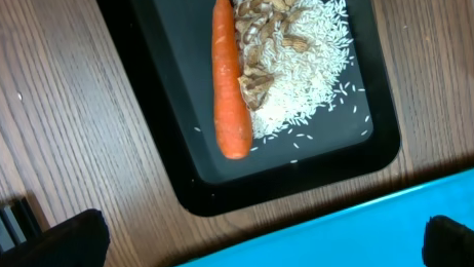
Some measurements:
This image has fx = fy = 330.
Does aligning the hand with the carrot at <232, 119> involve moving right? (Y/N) N
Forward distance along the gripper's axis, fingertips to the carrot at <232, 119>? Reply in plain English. Looks like 6.6 inches.
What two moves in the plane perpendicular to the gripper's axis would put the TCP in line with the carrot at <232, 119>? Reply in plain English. Move 1.1 inches left and 2.0 inches down.
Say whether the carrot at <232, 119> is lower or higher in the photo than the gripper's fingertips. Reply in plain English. In the photo, the carrot at <232, 119> appears higher than the gripper's fingertips.
